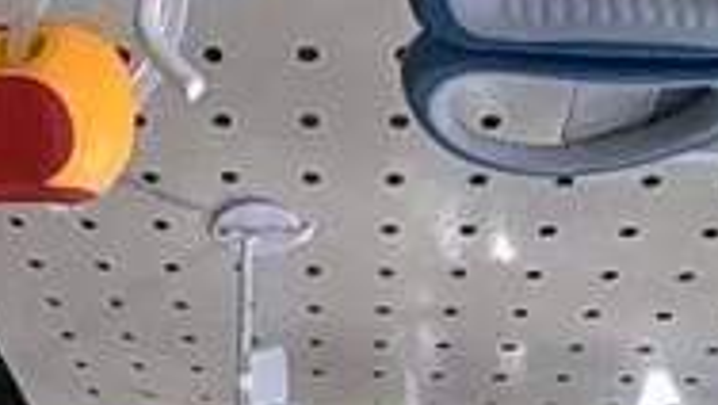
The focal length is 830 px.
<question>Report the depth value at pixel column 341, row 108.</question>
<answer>Estimated at 26.7 centimetres.</answer>
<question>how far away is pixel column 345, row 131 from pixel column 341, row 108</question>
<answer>About 1.1 centimetres apart.</answer>
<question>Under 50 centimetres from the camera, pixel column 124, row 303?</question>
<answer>Yes</answer>
